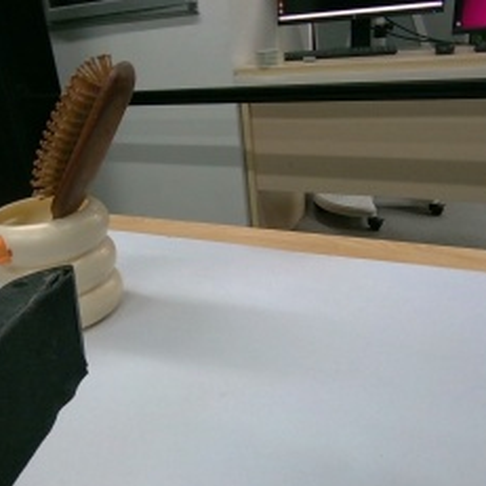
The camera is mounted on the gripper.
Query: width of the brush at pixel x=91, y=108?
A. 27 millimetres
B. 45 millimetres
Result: B
